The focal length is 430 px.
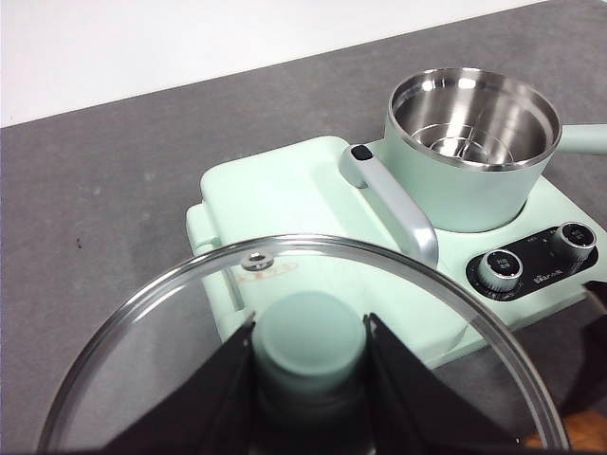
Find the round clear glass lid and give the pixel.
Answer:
(172,323)

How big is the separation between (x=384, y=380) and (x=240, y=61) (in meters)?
0.719

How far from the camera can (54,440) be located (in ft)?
0.444

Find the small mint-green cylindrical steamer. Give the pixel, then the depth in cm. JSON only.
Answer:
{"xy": [472, 143], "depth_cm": 48.1}

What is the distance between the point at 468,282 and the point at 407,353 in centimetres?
31.3

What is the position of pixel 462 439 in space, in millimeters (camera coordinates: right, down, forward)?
(24, 33, 67)

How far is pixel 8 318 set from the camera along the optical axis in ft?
1.401

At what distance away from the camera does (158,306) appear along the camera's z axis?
17.3cm

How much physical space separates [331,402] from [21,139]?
0.683 metres

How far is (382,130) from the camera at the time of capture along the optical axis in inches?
24.45

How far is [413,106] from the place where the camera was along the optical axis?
1.501 ft

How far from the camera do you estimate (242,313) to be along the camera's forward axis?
0.175 meters

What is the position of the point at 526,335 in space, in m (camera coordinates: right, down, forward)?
(0.204, 0.101, 0.409)

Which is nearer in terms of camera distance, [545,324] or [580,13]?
[545,324]

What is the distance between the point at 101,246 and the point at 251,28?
42.1 centimetres

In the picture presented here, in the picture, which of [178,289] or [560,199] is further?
[560,199]

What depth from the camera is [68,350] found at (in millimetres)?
405

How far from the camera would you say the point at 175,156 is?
1.943 feet

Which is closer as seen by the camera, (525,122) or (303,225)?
(303,225)
